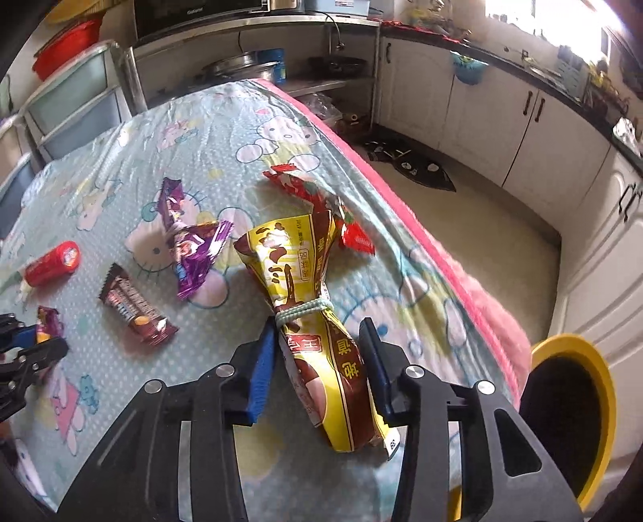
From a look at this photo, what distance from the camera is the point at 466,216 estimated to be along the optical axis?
0.984m

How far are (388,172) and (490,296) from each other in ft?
3.784

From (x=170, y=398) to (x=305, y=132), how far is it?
270 mm

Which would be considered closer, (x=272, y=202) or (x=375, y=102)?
(x=272, y=202)

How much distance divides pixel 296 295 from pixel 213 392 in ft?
0.194

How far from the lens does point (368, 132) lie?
1321mm

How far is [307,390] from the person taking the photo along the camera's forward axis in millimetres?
91

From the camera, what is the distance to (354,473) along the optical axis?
83 mm

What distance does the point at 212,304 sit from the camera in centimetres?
13.7

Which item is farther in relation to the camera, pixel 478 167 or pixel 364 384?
pixel 478 167

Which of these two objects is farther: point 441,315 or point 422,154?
point 422,154

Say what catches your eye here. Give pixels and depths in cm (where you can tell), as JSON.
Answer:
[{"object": "yellow-rimmed bin", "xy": [571, 414]}, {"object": "pale cord", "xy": [306, 311]}, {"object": "yellow-and-brown snack bag", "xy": [318, 333], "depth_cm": 10.4}, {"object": "red wrapper", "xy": [318, 200], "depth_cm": 16.1}]

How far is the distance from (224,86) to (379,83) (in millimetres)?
1051

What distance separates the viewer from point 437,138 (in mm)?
1100

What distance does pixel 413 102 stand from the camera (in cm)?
105.4

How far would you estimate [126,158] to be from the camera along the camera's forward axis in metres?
0.268

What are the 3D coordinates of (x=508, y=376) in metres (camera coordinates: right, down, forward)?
(0.112, 0.067, 0.102)

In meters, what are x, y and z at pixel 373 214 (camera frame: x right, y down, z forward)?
(0.039, -0.035, 0.173)
